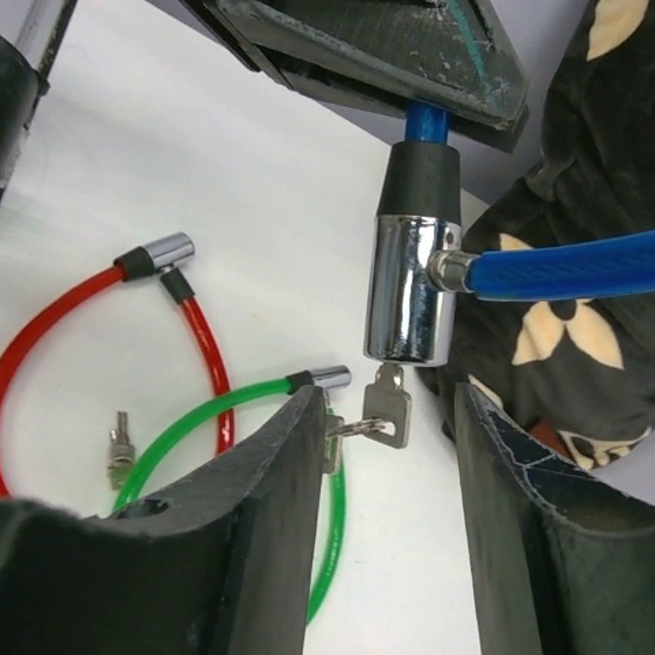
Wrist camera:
- Would moving the gripper 0.02 m in its pointing direction leave it still before the small key seen at [385, 396]? Write 1 for yes and 0 for no.
- 0
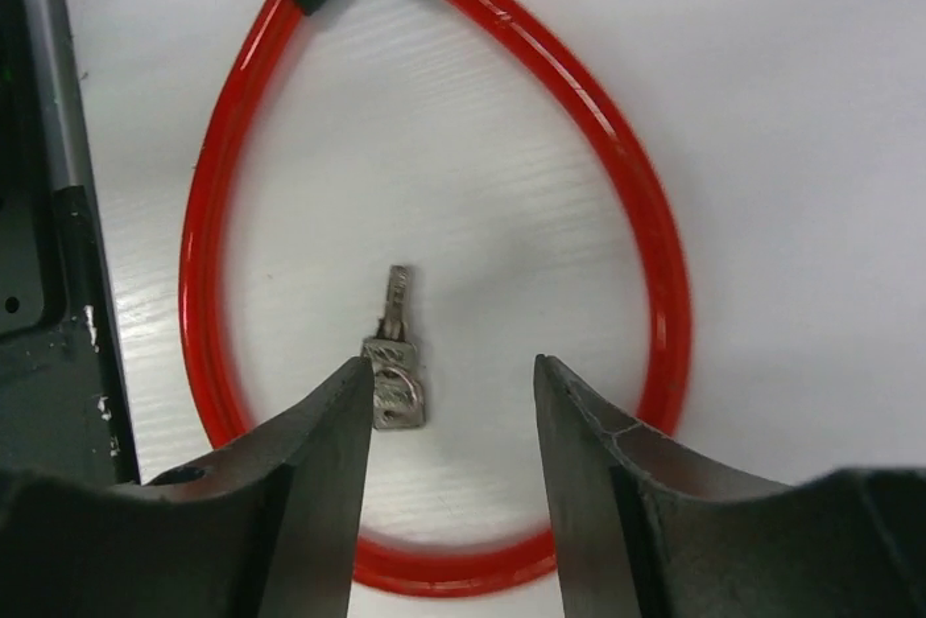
- Would moving the gripper 0.01 m in its pointing direction leave it still before the small key seen at [387, 347]? Write 1 for yes and 0 for no.
- 1
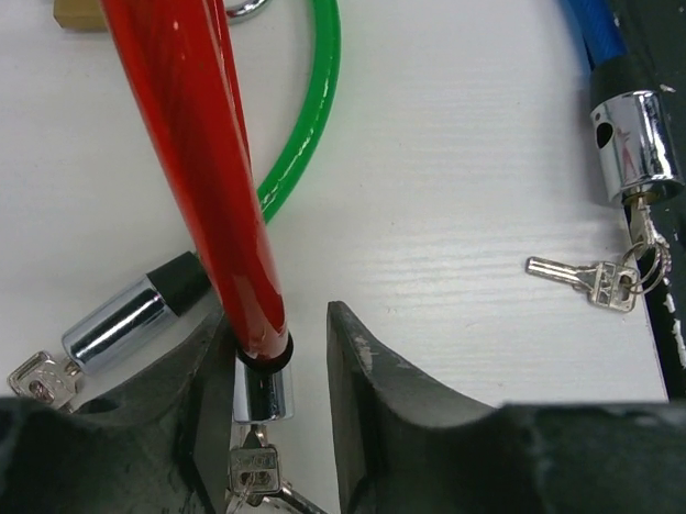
- Would moving the gripper 0.04 m in its pointing direction leave it still before the chrome cylinder seen at [633, 141]? Write 1 for yes and 0 for no.
- 1
